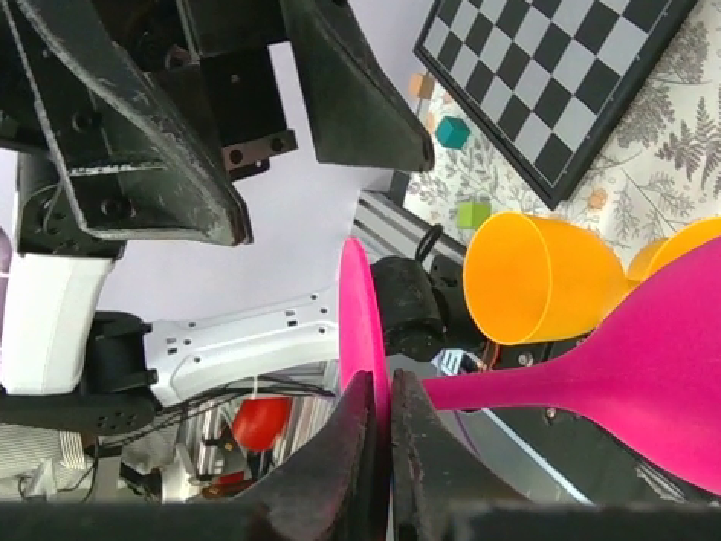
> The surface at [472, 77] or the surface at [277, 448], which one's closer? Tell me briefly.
The surface at [472, 77].
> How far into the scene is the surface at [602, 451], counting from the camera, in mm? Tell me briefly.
Approximately 534mm.
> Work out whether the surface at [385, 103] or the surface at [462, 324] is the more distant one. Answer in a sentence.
The more distant is the surface at [462, 324].
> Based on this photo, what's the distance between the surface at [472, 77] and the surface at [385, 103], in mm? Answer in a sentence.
I get 493mm.
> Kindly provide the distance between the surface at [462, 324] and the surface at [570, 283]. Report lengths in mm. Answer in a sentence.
My estimate is 251mm.
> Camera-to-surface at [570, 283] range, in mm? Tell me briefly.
Depth: 390mm.
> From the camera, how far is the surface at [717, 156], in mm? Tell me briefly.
Around 470mm.
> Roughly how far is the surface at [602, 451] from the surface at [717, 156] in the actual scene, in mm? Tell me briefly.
Best guess: 249mm.
